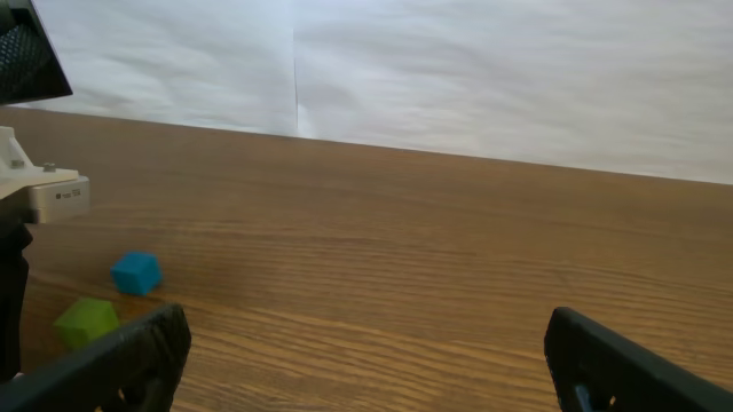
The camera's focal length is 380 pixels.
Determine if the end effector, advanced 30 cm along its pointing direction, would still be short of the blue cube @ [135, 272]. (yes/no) no
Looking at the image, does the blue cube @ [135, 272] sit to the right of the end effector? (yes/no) no
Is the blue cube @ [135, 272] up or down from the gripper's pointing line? down
